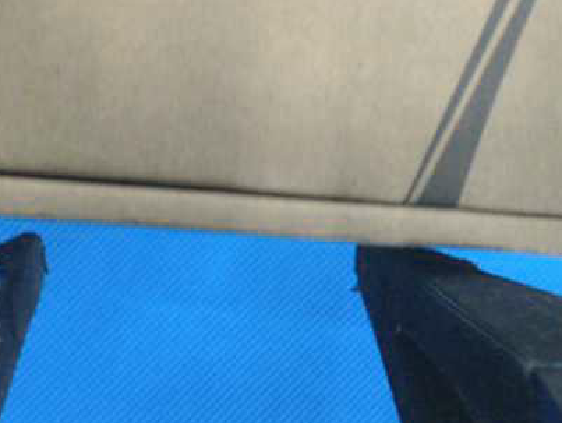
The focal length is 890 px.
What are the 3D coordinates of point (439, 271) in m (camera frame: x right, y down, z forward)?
(0.023, 0.009, 0.133)

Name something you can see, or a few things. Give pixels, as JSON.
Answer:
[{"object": "box", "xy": [209, 39]}]

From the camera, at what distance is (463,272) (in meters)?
0.135

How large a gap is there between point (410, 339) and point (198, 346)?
6.0 cm

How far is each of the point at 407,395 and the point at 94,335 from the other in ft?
0.250

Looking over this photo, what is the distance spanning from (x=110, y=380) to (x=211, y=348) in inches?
0.89

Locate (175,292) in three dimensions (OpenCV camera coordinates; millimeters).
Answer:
(-23, 17, 189)

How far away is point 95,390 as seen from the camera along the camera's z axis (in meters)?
0.188

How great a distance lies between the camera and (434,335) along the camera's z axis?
12.5 cm

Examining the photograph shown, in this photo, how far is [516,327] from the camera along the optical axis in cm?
10.9

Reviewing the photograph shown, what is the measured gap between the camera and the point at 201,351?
19.0 centimetres

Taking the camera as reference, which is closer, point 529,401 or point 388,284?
point 529,401

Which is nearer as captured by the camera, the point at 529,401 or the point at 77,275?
the point at 529,401

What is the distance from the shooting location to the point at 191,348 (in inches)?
7.46

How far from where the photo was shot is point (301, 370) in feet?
0.628

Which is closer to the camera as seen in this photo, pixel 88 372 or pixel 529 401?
pixel 529 401

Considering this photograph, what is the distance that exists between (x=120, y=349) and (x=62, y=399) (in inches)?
0.65

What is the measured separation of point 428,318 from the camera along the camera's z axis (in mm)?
127
